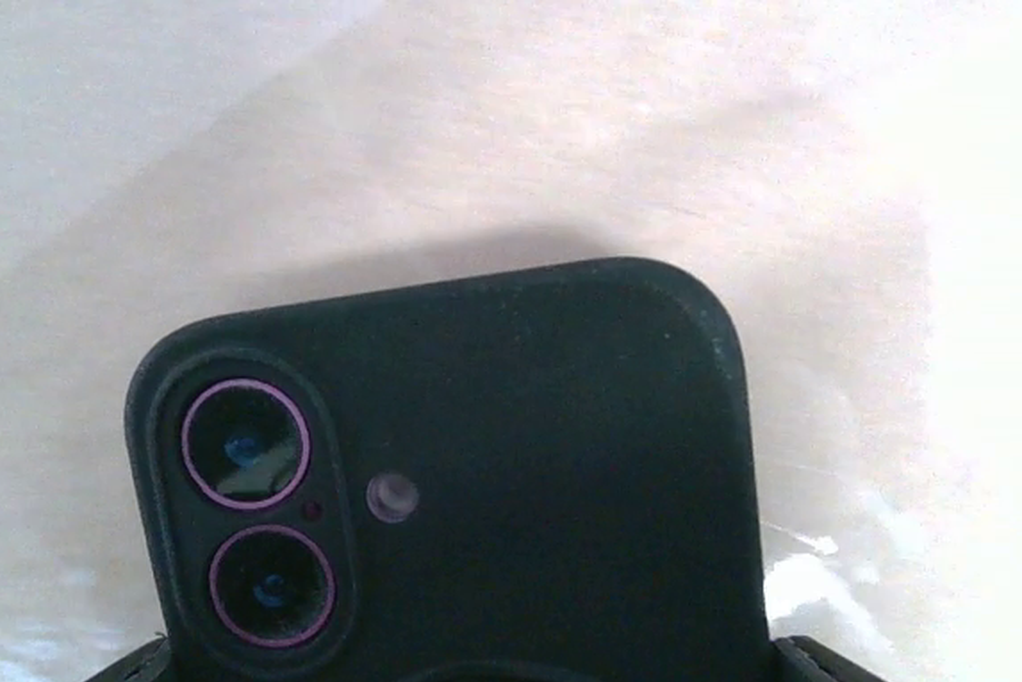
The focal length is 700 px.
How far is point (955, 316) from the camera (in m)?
0.095
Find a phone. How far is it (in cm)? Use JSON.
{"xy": [450, 513], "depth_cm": 8.2}
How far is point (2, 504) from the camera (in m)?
0.101
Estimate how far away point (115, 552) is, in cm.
10.1
